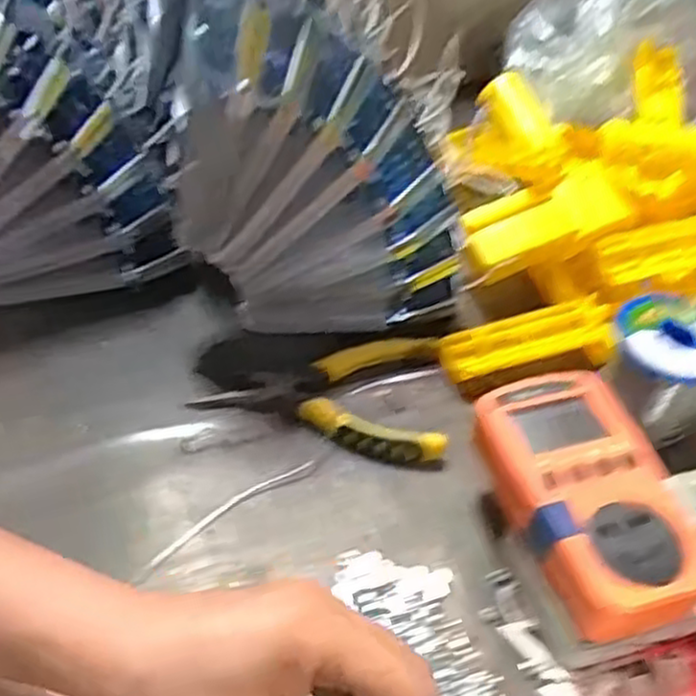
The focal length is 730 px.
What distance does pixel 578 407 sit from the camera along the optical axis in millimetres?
354

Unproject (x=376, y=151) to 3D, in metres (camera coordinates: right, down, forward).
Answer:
(0.015, -0.098, 0.403)

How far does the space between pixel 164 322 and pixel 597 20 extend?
1.190 ft

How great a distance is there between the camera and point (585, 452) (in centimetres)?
33.5

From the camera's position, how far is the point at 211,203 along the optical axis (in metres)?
0.412

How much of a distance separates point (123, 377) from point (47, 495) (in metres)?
0.091

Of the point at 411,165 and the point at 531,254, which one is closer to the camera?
the point at 411,165

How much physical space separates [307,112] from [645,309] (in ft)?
0.694

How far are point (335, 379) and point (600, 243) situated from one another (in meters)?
0.199

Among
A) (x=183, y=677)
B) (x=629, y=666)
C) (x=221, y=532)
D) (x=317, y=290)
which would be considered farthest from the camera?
(x=317, y=290)

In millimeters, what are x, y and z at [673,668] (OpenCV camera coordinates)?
(147, 146, 311)

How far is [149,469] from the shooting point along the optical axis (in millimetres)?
391

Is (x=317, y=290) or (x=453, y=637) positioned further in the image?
(x=317, y=290)

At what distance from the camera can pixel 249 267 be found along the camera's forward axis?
438 millimetres

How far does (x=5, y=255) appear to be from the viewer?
47.1 cm

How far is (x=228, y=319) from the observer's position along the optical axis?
489 millimetres

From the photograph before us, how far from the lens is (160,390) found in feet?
1.439

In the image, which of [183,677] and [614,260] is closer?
[183,677]

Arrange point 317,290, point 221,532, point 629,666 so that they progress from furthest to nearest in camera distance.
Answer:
1. point 317,290
2. point 221,532
3. point 629,666

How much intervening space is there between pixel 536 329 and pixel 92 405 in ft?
0.904

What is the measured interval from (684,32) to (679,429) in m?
0.342

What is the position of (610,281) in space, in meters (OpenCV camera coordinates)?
(0.173, -0.040, 0.494)

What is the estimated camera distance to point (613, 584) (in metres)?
0.288
